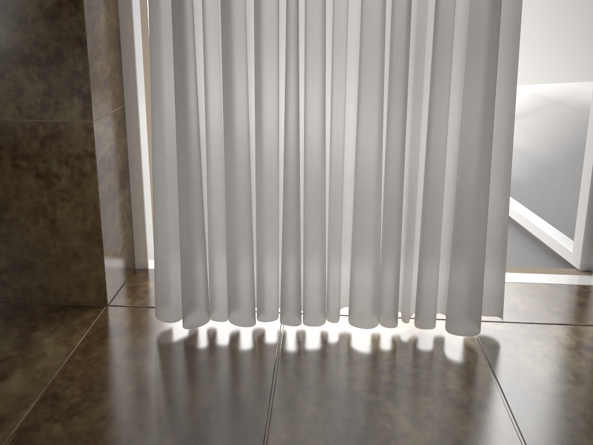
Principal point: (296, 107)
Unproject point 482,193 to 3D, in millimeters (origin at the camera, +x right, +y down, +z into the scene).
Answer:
(290, 134, 779)

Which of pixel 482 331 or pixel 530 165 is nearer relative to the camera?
pixel 482 331

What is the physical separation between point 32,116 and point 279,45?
0.45m

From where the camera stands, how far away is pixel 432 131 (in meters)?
0.78

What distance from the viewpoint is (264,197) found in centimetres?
82

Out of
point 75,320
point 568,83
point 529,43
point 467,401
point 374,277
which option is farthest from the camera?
point 529,43

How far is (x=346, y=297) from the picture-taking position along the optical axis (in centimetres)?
89

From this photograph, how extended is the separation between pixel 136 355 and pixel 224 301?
0.16 meters

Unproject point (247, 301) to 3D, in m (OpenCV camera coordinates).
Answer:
(-0.08, 0.33, 0.84)

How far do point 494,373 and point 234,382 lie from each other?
40cm

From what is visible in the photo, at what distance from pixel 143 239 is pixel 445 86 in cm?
70

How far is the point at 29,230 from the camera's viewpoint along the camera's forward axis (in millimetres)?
918

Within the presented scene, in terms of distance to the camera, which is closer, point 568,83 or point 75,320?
point 75,320

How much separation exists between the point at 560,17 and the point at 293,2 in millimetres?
734

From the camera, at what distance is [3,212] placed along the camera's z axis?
3.00 ft

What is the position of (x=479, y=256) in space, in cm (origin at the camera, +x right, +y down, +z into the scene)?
(29, 24, 80)

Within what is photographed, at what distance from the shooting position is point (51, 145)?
0.88m

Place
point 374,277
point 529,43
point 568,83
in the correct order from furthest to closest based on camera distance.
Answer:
point 529,43, point 568,83, point 374,277

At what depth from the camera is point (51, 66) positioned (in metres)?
0.85

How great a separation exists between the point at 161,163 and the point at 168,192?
2.0 inches

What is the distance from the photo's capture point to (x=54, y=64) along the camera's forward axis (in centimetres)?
85

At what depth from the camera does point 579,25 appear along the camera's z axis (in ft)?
3.56
